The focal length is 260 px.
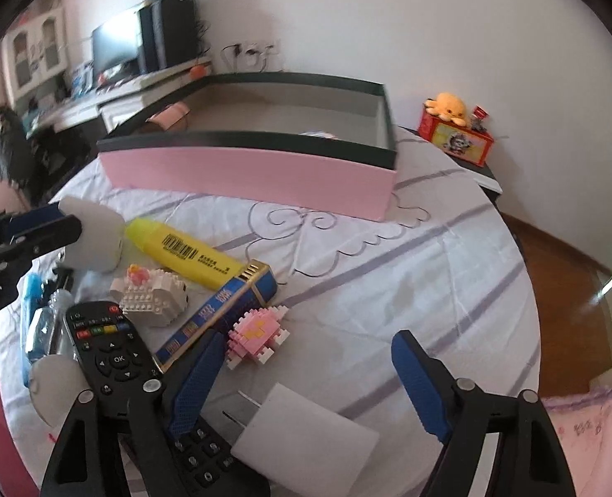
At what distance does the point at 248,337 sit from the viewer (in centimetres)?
11.2

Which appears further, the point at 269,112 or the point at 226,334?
the point at 269,112

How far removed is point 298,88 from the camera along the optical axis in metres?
0.325

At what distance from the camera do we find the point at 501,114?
0.887m

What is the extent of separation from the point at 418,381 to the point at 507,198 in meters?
1.717

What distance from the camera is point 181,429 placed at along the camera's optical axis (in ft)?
0.190

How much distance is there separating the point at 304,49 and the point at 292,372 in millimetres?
1314

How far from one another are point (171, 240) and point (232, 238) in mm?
43

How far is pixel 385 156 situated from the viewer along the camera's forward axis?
0.502 ft

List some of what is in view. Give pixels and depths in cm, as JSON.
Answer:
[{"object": "yellow plush toy", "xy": [446, 105], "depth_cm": 83.8}, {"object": "red box", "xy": [457, 139], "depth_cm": 91.0}, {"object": "white power adapter", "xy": [307, 439], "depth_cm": 7.9}, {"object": "round table", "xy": [415, 273], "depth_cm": 15.7}, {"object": "black remote control", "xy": [117, 356], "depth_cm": 9.5}]

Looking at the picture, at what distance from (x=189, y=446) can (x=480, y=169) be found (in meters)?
1.290

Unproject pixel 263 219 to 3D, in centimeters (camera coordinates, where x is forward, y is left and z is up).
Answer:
(18.6, 3.1, 2.1)

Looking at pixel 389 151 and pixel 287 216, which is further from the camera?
pixel 287 216

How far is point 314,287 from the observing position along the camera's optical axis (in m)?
0.148

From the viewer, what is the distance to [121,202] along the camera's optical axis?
0.199 metres

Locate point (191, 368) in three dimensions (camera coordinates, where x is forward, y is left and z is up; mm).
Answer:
(77, 41, -42)

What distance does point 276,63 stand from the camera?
1022mm

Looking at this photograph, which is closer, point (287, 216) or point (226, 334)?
point (226, 334)
